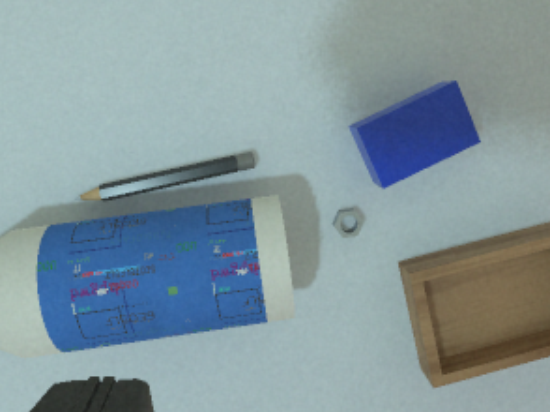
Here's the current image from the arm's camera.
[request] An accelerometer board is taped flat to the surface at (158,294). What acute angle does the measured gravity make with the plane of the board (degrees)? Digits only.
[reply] 88
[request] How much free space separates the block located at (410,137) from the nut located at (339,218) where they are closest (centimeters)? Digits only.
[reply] 2.0
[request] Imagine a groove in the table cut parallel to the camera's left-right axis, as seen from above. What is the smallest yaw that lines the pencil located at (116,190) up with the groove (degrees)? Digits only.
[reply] 12
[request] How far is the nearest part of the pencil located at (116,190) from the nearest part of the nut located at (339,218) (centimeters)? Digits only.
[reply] 5.8
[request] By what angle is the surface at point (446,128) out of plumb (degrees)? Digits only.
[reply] 90
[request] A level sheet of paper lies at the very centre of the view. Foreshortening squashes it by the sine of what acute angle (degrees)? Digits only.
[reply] 79
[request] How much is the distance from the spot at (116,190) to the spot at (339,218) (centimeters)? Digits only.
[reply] 13.2
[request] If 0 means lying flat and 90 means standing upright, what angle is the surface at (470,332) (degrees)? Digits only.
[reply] 0
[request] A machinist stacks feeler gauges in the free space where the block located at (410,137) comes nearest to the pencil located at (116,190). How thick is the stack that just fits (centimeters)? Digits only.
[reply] 6.0
